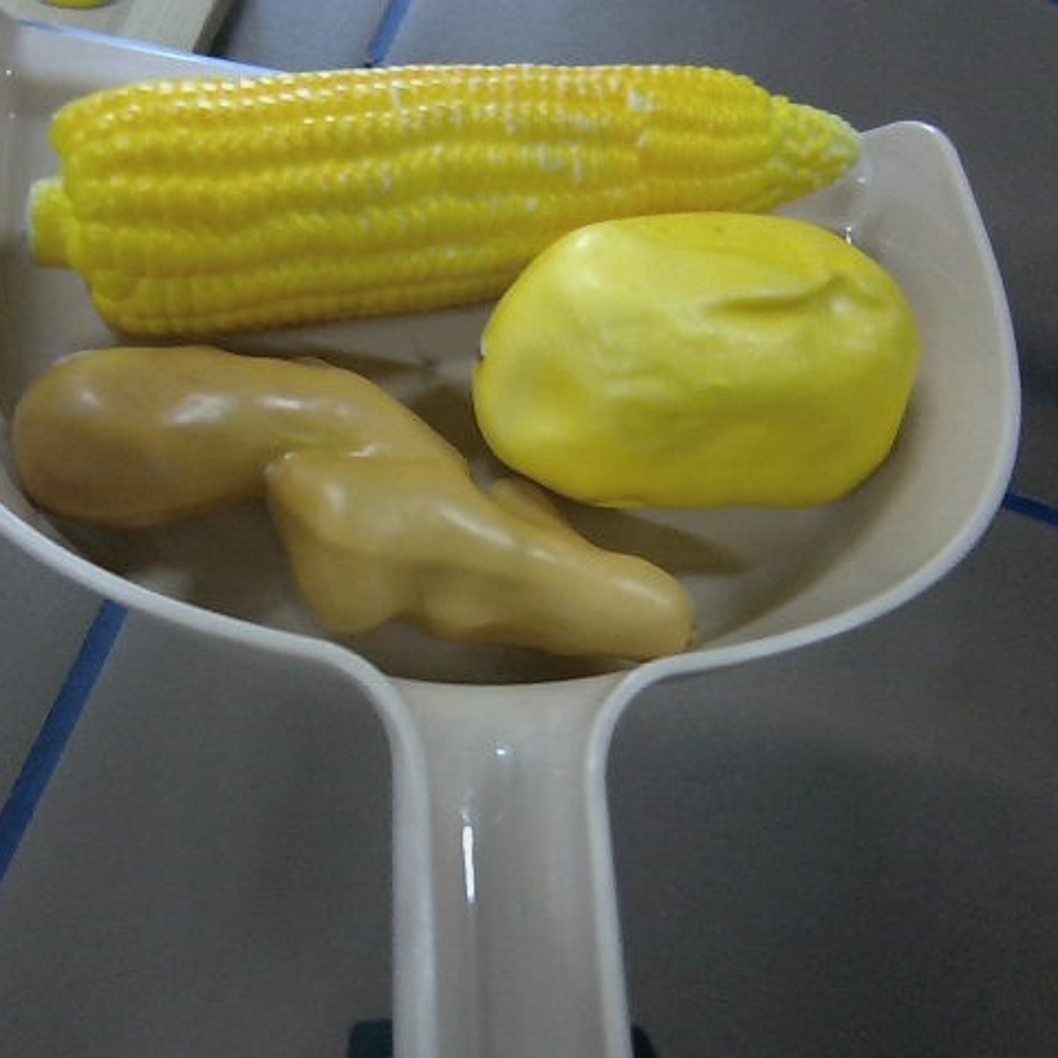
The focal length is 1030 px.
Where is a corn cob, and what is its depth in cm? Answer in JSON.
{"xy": [214, 203], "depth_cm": 18.9}
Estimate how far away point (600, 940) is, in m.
0.130
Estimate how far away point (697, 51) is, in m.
0.561
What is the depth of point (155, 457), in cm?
18.2
